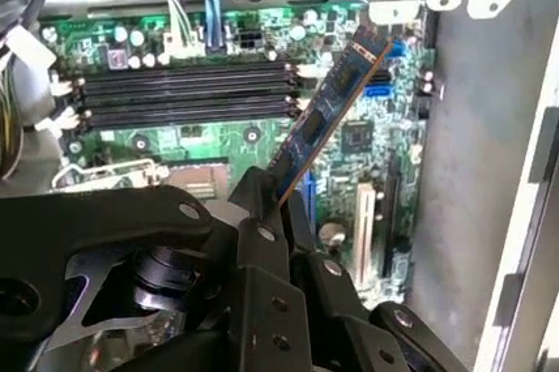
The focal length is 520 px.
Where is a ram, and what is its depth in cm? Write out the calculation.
Position in the image: (335, 103)
Endpoints: (277, 181), (378, 34)
Size in the image = sqrt((378 - 277)^2 + (181 - 34)^2) = 178 px
Real size: about 4.9 cm
Depth = focal length * real size / size in the image = 520 * 4.9 / 178 = 14.3 cm
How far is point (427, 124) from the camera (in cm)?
35.7
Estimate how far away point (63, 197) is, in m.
0.093
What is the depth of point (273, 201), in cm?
14.5
